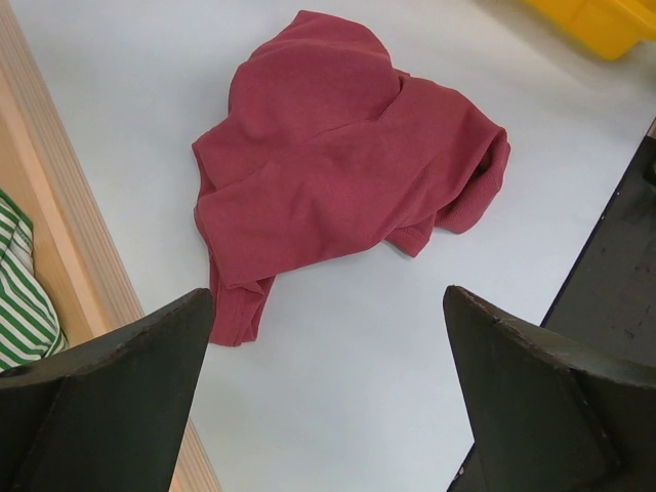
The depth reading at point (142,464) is 3.7 inches.
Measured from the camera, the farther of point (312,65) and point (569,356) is point (312,65).
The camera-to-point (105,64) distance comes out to 15.0 inches.
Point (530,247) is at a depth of 12.9 inches.
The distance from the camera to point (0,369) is 12.3 inches.
